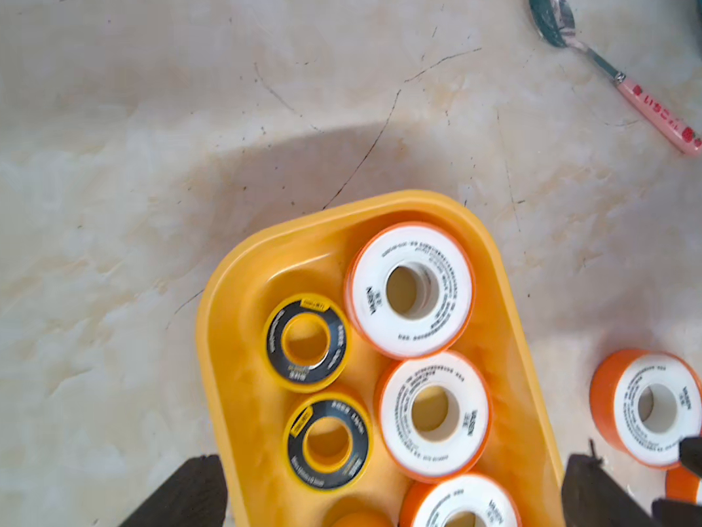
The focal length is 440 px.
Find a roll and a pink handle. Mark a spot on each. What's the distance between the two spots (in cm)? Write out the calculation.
Roll: at (410, 278), depth ≈ 26.7 cm
Pink handle: at (668, 123), depth ≈ 32.9 cm
Difference in the image plane ≈ 22.2 cm
Depth difference = 32.9 − 26.7 = 6.2 cm
Distance = √(difference in the image plane² + depth difference²) = √(22.2² + 6.2²) = 23.0 cm
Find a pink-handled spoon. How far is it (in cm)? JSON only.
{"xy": [550, 8], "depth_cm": 32.0}
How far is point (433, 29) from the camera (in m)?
0.32
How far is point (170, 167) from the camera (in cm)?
27.7
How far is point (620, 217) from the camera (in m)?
0.32
